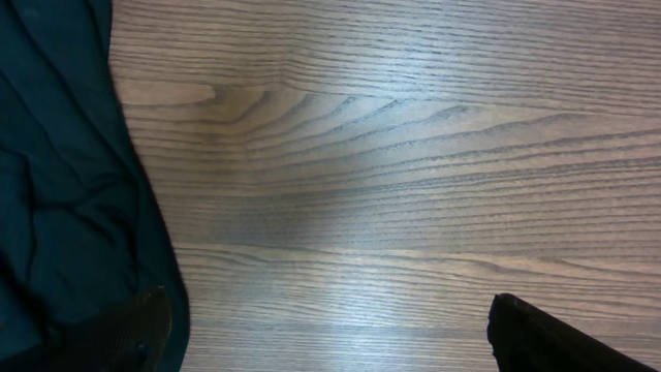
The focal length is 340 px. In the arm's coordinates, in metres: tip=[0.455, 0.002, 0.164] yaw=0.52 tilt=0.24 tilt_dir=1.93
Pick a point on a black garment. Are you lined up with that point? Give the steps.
Black garment: at (86, 248)
Where the gripper would land: (321, 183)
Offset right in the image ~ -0.179 m
Offset up in the image ~ -0.049 m
Image right, in the arm's axes = (cos(yaw), sin(yaw)) = (cos(0.52), sin(0.52)) = (0.868, 0.497)
Image up, in the arm's axes = (-sin(yaw), cos(yaw)) = (-0.497, 0.868)
Move = offset right * image right + offset up * image up = -0.179 * (0.868, 0.497) + (-0.049) * (-0.497, 0.868) = (-0.131, -0.131) m
Target = tip + move = (0.455, 0.002) + (-0.131, -0.131) = (0.324, -0.129) m
Length of the move = sqrt((-0.131)**2 + (-0.131)**2) = 0.185 m
Lined up (within 0.02 m)? 0.185 >= 0.02, so no
